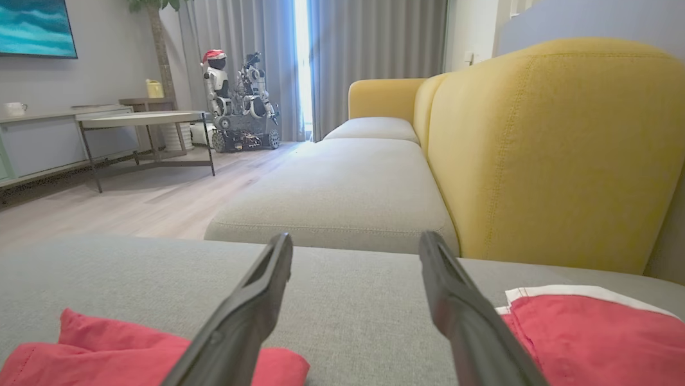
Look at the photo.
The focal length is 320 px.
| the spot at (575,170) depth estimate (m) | 0.48 |
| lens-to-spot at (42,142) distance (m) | 2.02 |
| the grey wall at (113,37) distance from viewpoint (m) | 2.87 |
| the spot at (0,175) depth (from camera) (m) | 1.78 |
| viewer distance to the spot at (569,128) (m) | 0.47 |
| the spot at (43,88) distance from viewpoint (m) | 2.28 |
